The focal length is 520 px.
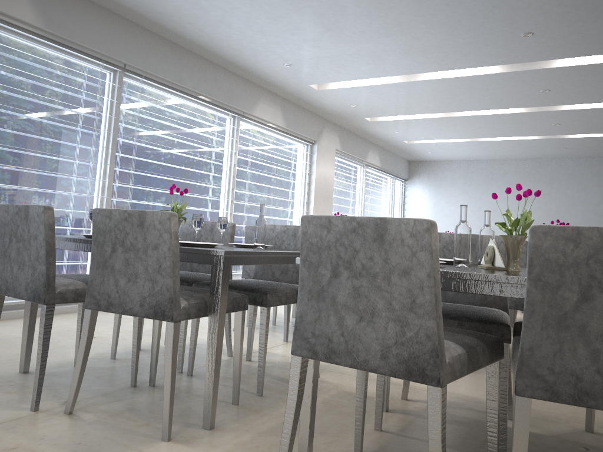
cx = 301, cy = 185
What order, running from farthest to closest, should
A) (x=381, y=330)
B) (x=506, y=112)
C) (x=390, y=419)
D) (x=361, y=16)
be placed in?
(x=506, y=112) → (x=361, y=16) → (x=390, y=419) → (x=381, y=330)

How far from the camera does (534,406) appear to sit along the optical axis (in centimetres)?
237

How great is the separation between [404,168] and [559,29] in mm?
6930

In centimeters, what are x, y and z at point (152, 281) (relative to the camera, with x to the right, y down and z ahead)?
(-52, 34, 183)

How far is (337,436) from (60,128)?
3388 millimetres

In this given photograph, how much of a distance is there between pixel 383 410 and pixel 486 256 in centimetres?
88

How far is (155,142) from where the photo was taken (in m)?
5.07

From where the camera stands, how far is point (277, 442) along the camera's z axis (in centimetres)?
177

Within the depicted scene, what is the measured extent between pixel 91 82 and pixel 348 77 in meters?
2.70

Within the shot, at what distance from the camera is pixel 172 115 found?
5276mm

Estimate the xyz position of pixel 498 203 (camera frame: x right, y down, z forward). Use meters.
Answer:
(3.92, 0.36, 10.36)

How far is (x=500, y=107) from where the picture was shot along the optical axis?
6648 millimetres

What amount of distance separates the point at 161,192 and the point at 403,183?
7.08 m

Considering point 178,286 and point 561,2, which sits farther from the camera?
point 561,2

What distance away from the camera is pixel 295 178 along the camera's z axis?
742 cm

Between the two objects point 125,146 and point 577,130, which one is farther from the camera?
point 577,130

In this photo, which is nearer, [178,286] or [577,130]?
[178,286]

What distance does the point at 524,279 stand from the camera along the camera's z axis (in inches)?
51.3

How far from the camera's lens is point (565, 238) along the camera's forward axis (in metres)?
1.12

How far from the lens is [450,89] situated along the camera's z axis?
6.01 m

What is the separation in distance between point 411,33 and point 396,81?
55.4 inches

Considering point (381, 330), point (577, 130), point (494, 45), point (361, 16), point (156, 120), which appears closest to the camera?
point (381, 330)

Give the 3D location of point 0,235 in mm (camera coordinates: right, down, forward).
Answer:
(-1273, 212, 2200)
